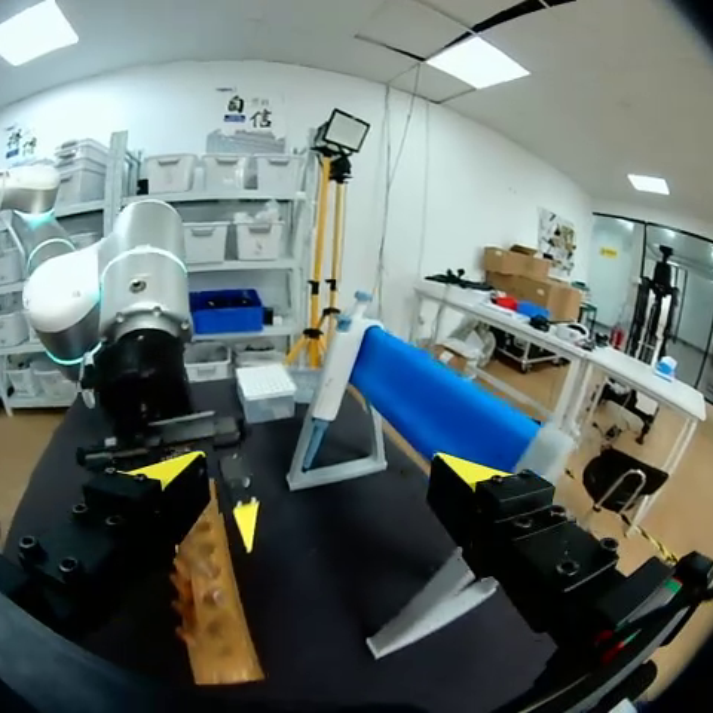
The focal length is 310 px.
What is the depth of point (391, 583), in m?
0.286
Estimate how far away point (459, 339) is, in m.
3.055
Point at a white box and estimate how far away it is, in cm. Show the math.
Location: (266, 386)
Edge pixels: (240, 396), (294, 390)
Apparent size = √((294 - 240)² + (396 - 390)²) = 54 px
Real size ≈ 10.7 cm
Depth = focal length · real size / apparent size = 310 · 10.7 / 54 = 61.4 cm
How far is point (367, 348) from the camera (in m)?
0.324
